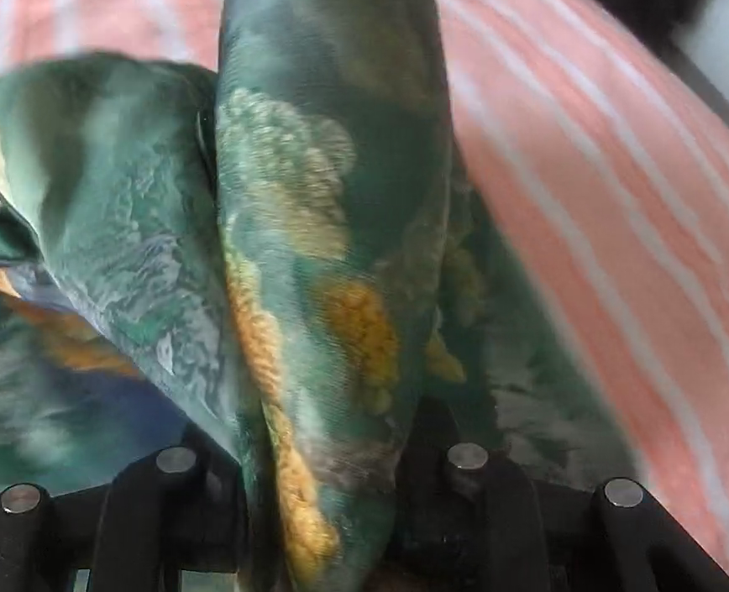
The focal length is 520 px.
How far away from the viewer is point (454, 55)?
58.1 cm

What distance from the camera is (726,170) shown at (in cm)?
63.5

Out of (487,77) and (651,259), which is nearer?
(651,259)

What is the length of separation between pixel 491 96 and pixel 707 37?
222.4 centimetres

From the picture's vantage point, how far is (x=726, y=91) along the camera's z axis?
74.49 inches

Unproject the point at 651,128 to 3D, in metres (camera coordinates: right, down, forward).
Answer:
(0.410, -0.220, 0.626)

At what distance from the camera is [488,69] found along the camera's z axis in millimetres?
585

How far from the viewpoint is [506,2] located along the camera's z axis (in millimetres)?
704

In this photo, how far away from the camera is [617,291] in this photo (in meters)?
0.45

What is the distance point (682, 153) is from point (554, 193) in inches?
12.02

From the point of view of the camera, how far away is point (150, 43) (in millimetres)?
475

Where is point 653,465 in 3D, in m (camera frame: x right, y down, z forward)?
(0.241, 0.147, 0.370)

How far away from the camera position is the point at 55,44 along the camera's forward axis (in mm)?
443

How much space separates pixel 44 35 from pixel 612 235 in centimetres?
65.5

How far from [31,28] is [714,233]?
34.10 inches

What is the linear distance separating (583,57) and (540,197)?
0.35 m

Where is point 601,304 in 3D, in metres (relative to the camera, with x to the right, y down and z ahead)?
(0.215, 0.013, 0.439)

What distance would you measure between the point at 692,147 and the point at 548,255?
414 mm

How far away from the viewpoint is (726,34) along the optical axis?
176.6cm
